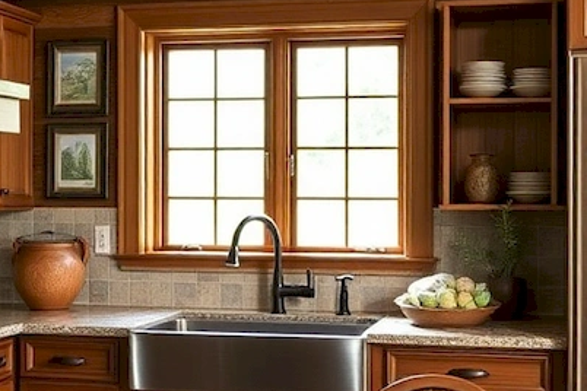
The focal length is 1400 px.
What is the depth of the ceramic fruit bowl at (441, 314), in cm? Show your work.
Edge pixels: (396, 304), (499, 305)
Real size: about 37.4 cm
Size in the image = sqrt((499 - 396)^2 + (305 - 304)^2) = 103 px
Depth = focal length * real size / size in the image = 1400 * 37.4 / 103 = 508.3 cm
